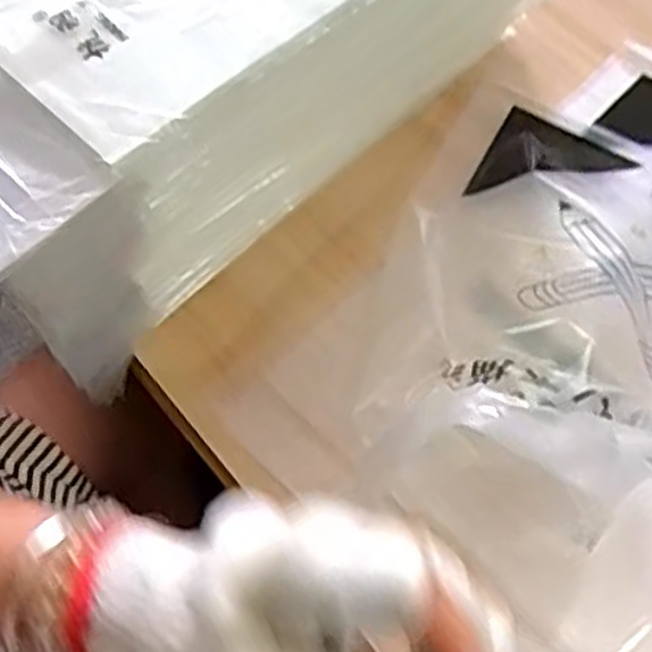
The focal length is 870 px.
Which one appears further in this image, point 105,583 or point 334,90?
point 334,90

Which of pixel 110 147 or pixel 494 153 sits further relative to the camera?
pixel 494 153

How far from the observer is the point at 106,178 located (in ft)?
1.221

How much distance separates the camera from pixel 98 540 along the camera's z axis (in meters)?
0.326

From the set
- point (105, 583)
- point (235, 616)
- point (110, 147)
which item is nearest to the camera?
point (235, 616)

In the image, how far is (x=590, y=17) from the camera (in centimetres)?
77.4

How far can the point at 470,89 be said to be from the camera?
719mm

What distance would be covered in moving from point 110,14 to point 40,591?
27.3 cm

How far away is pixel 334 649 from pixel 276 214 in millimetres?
393

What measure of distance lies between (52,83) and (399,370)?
25.5 centimetres

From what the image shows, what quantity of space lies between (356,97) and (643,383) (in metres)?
0.258

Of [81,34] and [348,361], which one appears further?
[348,361]

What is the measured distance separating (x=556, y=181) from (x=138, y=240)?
0.335 meters

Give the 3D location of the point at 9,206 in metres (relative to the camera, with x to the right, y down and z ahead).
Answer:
(-0.137, -0.052, 0.363)

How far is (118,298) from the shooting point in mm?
531

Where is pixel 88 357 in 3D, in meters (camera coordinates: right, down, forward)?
(-0.154, 0.020, 0.557)

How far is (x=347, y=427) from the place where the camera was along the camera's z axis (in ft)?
1.690

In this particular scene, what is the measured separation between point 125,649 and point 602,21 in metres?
0.691

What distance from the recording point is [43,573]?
1.039ft

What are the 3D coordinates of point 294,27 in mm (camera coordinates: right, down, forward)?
(-16, -149, 424)

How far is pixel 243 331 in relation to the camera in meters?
0.620

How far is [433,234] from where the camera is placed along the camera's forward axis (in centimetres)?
63.1

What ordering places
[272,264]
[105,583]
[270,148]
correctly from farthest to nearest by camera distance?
[272,264], [270,148], [105,583]
